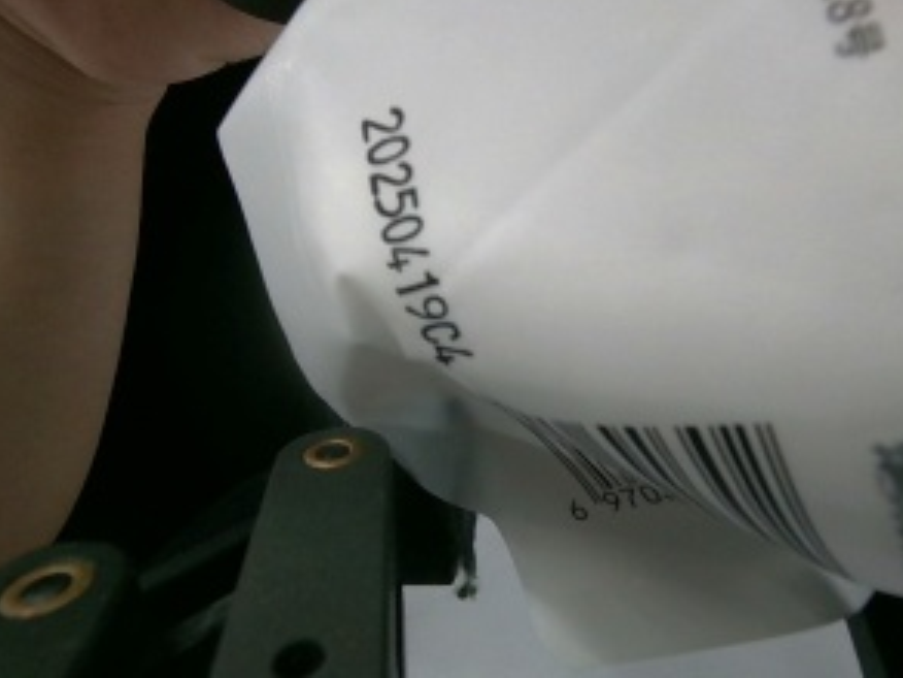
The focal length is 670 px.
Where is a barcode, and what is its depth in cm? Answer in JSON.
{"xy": [715, 465], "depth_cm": 5.5}
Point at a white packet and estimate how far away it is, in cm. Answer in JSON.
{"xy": [722, 205], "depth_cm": 5.0}
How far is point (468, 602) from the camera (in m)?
0.251
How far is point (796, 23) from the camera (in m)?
0.049
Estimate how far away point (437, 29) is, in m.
0.074
